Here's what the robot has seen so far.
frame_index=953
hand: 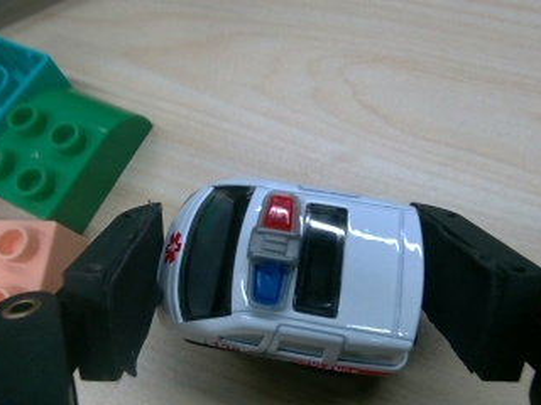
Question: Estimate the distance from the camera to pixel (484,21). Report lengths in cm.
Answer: 15cm

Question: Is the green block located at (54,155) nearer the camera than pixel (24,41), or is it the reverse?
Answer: the green block located at (54,155)

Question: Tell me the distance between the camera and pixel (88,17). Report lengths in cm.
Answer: 15cm

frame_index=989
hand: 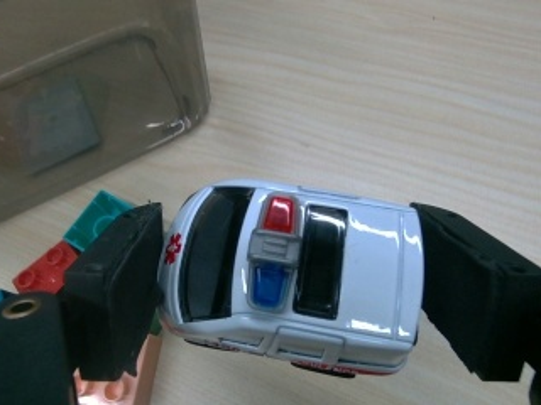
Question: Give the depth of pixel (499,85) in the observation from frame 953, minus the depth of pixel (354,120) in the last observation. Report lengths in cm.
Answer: -9cm

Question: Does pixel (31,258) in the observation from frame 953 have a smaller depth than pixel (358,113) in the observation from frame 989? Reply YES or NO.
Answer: YES

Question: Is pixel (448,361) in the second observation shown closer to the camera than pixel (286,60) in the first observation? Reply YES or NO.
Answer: NO

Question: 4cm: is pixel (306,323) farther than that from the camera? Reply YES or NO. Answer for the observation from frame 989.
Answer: YES

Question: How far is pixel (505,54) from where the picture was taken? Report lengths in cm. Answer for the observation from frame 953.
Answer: 14cm

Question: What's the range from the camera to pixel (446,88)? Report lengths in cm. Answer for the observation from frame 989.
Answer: 24cm

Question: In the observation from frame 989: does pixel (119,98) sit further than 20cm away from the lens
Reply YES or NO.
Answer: YES

